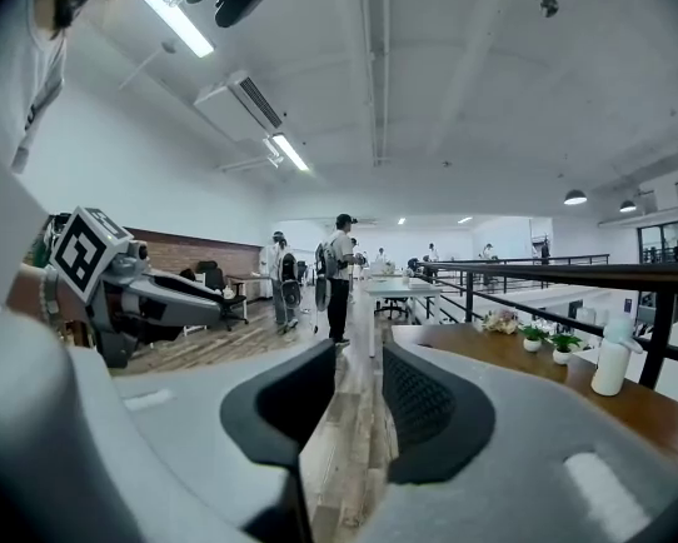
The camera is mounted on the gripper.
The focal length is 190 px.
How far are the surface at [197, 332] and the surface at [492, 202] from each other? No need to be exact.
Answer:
6.1 m
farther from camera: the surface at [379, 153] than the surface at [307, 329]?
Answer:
yes
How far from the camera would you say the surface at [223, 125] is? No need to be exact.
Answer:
1.9 m
